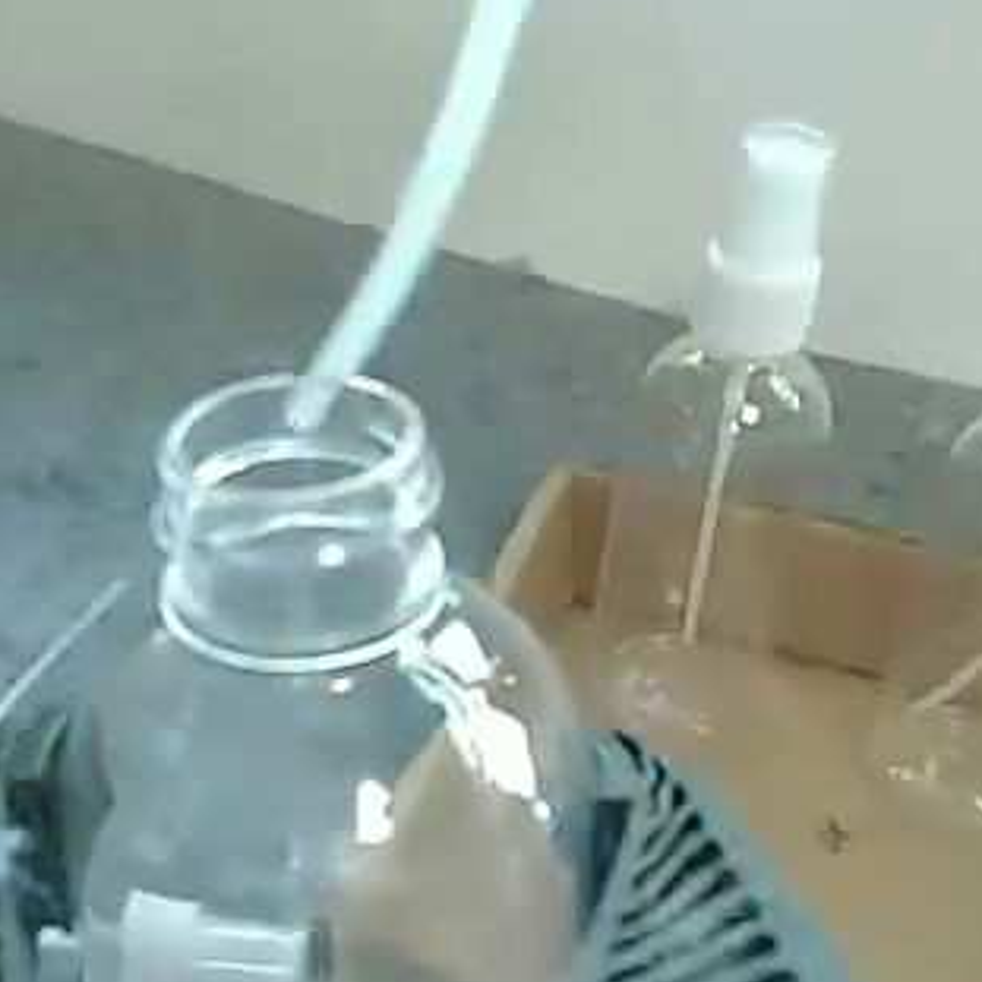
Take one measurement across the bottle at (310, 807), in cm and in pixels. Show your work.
Physical size ≈ 3.5 cm
Edge pixels: (113, 800), (590, 819)
Size in pixels = √((590 - 113)² + (819 - 800)²) = 477 px
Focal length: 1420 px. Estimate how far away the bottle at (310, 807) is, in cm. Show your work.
Depth = focal length · physical size / size in pixels = 1420 · 3.5 / 477 = 10.4 cm
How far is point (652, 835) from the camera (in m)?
0.103
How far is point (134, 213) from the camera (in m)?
0.559
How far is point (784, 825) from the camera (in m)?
0.308
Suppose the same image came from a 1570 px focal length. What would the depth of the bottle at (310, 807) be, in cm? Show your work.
Depth = focal length · physical size / size in pixels = 1570 · 3.5 / 477 = 11.5 cm
